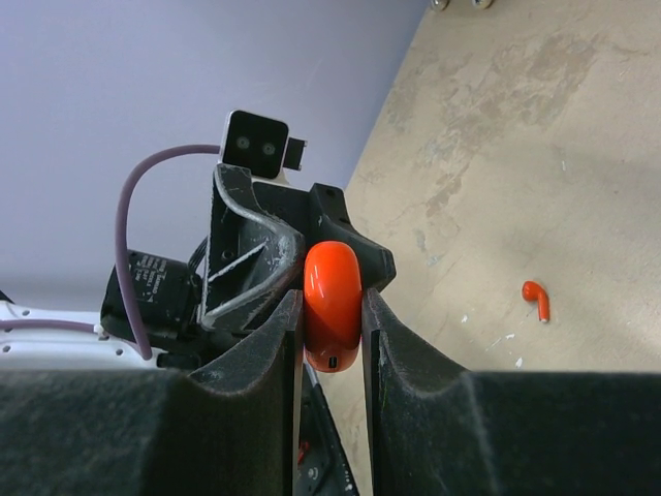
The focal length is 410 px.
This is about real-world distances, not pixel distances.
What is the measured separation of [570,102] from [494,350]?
21.2 cm

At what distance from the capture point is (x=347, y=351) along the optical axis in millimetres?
138

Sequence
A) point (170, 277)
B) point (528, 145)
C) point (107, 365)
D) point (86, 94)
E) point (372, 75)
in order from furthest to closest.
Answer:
point (372, 75) → point (86, 94) → point (528, 145) → point (107, 365) → point (170, 277)

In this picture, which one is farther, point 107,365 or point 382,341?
point 107,365

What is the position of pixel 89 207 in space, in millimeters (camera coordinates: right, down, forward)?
(-413, -77, 668)

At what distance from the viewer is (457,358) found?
14.21 inches

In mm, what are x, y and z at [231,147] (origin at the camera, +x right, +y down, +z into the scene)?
(-71, -71, 272)

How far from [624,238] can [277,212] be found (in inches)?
8.79

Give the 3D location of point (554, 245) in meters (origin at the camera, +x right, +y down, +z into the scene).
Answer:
(0.164, -0.006, 0.305)

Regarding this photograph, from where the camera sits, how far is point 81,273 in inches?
28.00

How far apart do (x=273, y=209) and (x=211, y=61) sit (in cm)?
48.8

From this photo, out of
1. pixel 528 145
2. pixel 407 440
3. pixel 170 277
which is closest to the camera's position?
pixel 407 440

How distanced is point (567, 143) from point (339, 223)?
218 mm

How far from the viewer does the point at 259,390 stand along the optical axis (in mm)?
60

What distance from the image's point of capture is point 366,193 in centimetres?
64.3

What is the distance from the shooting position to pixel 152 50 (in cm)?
60.2

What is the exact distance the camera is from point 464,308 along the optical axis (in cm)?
37.1

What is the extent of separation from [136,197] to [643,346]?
0.699 meters

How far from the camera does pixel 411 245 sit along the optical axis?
482 mm

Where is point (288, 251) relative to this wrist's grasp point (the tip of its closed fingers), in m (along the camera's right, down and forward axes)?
(-0.018, -0.017, 0.011)

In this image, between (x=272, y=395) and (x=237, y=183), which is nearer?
(x=272, y=395)

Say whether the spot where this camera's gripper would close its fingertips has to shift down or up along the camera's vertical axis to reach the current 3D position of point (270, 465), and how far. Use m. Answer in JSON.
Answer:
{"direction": "down", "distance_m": 0.021}

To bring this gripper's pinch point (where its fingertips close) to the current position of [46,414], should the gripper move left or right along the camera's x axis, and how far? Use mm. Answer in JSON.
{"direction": "left", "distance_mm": 22}

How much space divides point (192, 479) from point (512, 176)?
378 millimetres

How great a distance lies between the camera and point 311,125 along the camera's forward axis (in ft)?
2.308

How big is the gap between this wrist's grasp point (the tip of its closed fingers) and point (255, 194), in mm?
126

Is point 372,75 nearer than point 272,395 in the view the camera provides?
No
